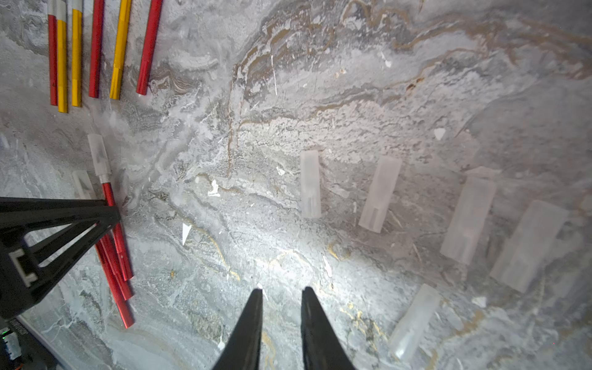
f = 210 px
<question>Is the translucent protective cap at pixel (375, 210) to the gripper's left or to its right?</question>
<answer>Relative to the end effector, the translucent protective cap at pixel (375, 210) falls on the right.</answer>
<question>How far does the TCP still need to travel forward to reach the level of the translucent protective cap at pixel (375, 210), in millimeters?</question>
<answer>Only counting the approach direction, the translucent protective cap at pixel (375, 210) is forward of the fingertip plane by 40 mm.</answer>
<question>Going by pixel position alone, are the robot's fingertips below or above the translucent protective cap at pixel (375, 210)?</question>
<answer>The robot's fingertips appear below the translucent protective cap at pixel (375, 210) in the picture.</answer>
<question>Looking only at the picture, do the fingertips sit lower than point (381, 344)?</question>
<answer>No.</answer>
